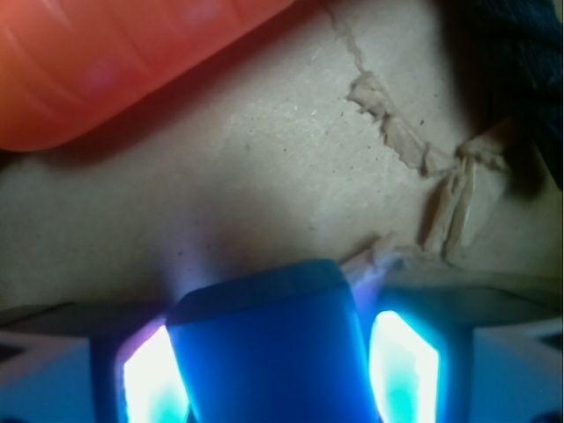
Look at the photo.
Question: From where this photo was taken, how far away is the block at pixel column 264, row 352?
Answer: About 51 mm.

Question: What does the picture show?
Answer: A blue object sits between two brightly lit gripper fingers above a torn brown cardboard-like surface, with a ridged orange object at the top left and something dark at the top right.

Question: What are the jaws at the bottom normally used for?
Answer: Gripping and picking things up.

